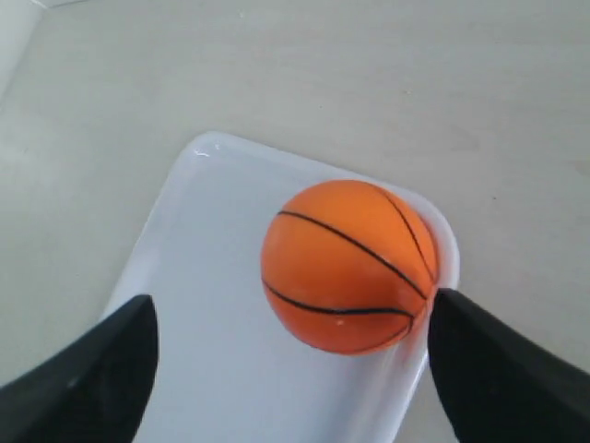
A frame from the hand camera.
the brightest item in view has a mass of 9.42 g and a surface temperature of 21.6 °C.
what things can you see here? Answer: there's an orange ball with black lines, a white tray, a pale surface and two dark gripper fingers.
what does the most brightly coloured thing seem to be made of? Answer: it looks like foam or soft rubber.
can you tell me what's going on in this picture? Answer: a small toy basketball is sitting in a white tray on a pale surface, with a gripper's dark, blurry fingers reaching in from the bottom.
Can you confirm the white tray at x=213, y=305 lies to the right of the end effector? Format: JSON Answer: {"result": false}
Quick check: fingertips to the white tray at x=213, y=305, along the approach axis, how far, in cm? No need to be exact. Format: JSON Answer: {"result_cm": 10}
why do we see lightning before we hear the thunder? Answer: light travels much faster than sound, so the flash reaches us first.
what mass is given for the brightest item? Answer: 9.42 g
